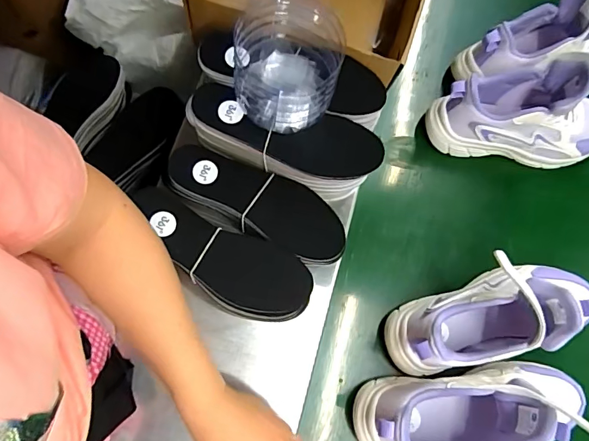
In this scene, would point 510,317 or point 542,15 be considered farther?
point 542,15

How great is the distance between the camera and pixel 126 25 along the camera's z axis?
2.999ft

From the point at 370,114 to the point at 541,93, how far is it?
0.279m

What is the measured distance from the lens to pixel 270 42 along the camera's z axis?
474 mm

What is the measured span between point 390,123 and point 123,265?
40.9 centimetres

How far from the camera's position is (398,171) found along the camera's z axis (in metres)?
0.592

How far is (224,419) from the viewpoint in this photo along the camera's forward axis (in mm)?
341

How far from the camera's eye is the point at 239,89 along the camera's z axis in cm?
47.4

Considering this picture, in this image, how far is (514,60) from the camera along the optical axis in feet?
1.814

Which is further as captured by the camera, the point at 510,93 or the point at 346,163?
the point at 510,93

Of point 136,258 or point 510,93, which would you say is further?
point 510,93

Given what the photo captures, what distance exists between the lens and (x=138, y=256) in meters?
0.336

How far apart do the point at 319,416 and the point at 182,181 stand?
30.8cm

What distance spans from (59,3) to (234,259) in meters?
0.948

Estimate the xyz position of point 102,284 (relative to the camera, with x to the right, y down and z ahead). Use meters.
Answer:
(-0.147, 0.049, 0.330)

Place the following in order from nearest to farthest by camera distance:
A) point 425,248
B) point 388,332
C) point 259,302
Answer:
point 259,302
point 388,332
point 425,248

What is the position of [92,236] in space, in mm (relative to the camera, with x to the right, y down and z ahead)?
(-151, 12, 321)

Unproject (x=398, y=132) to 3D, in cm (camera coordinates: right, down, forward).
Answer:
(14.5, -12.4, 60.6)

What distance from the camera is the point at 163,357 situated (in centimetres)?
33.9

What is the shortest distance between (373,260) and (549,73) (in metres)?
0.311

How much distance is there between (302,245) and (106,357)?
0.219 meters

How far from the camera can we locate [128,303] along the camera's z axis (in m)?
0.333

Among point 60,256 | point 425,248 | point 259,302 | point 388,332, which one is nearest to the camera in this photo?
point 60,256
